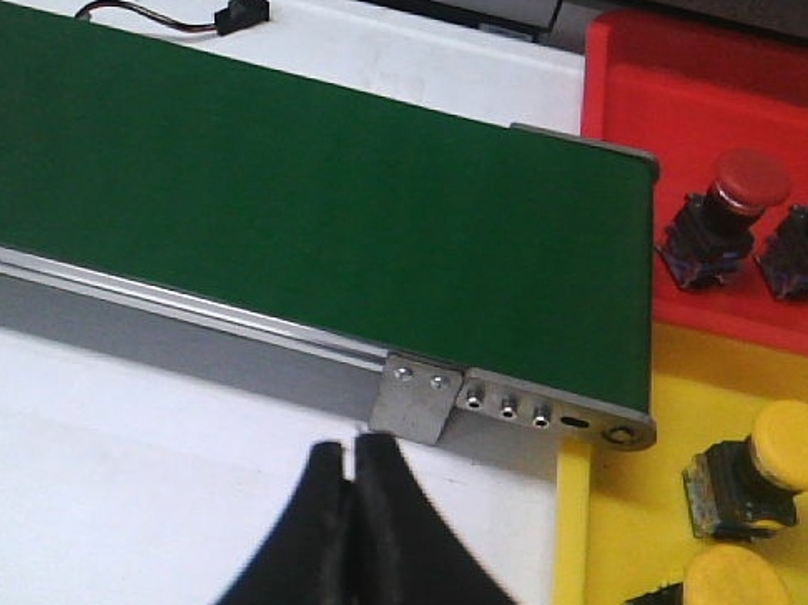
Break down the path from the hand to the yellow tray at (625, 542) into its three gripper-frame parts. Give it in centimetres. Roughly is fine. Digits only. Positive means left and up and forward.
-13, -17, 21
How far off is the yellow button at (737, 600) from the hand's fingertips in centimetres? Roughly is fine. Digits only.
23
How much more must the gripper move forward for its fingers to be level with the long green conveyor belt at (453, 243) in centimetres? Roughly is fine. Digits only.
26
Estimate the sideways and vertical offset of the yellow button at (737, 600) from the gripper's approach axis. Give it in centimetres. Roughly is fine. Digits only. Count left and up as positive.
-14, -14
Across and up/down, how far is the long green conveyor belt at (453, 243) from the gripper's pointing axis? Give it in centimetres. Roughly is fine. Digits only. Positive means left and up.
-5, -5
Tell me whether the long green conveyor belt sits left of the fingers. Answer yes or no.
No.
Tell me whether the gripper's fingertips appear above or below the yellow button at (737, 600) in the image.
Above.
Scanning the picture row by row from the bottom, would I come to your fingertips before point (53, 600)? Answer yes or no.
No.
